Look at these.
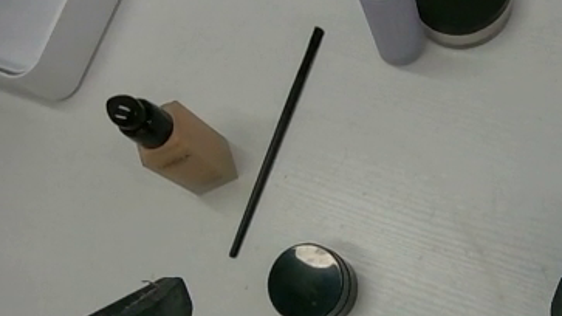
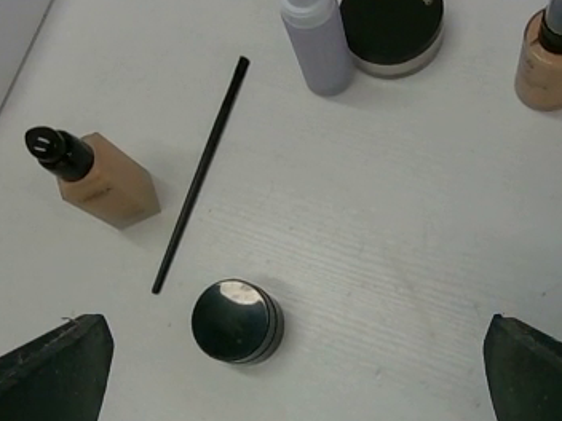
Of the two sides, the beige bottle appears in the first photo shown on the left.
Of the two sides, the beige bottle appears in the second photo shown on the left.
